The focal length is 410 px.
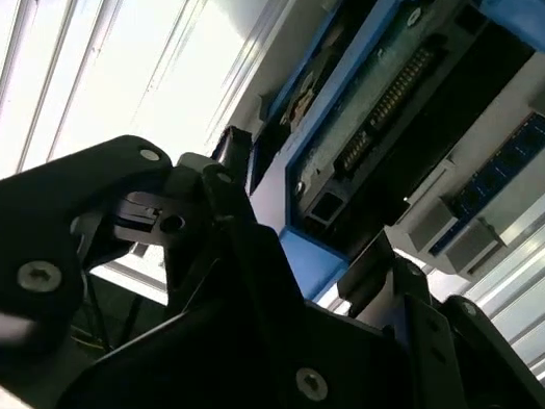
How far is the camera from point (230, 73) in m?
0.249

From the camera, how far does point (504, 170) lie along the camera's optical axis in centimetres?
25.1

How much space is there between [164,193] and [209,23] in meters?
0.167

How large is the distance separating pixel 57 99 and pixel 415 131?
23.7cm

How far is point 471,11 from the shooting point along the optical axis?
0.089 meters

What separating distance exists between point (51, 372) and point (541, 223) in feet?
1.096

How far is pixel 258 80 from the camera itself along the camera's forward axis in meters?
0.247

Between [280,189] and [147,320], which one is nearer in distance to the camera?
[280,189]

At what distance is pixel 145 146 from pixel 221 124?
0.164 meters

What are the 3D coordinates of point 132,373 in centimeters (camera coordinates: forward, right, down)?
(6.1, -2.1, 2.5)

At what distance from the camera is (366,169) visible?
10.8 centimetres

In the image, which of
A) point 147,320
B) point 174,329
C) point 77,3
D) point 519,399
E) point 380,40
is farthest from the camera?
point 147,320

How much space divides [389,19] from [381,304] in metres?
0.082

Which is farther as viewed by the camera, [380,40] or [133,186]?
[380,40]

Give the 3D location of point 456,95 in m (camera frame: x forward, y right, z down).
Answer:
(0.097, 0.043, -0.026)

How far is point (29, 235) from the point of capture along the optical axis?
6.8cm

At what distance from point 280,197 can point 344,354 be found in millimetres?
62

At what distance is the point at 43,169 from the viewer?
0.272ft

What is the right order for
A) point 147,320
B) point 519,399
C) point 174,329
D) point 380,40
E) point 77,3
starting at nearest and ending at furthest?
point 174,329, point 519,399, point 380,40, point 77,3, point 147,320

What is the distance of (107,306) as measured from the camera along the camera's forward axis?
1.443 m

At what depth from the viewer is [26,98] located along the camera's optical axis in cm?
25.8

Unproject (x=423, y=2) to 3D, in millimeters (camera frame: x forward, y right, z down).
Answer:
(107, 39, -53)
